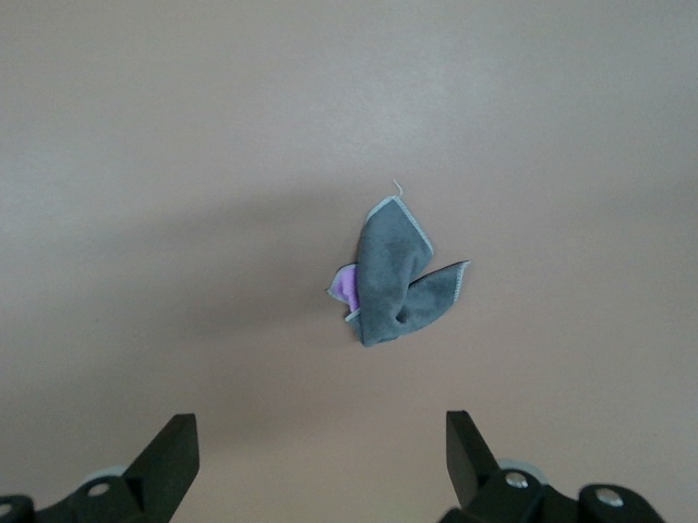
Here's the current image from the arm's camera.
The distance from the camera to the point at (x=242, y=423) is 55.2 centimeters.
The distance separating the point at (x=268, y=45) and the point at (x=374, y=244) is roughly 24.3 centimeters.
Between the point at (x=50, y=50) and the point at (x=436, y=394), the one that comes first in depth is the point at (x=50, y=50).
Relative to the camera, the point at (x=268, y=45) sits at a depth of 44.1 centimeters.
The point at (x=95, y=493) is at a depth of 10.1 centimeters.
Looking through the camera, the point at (x=507, y=283) is about 52.0 centimeters away.
From the lens, the point at (x=374, y=244) is about 49.2 centimeters away.
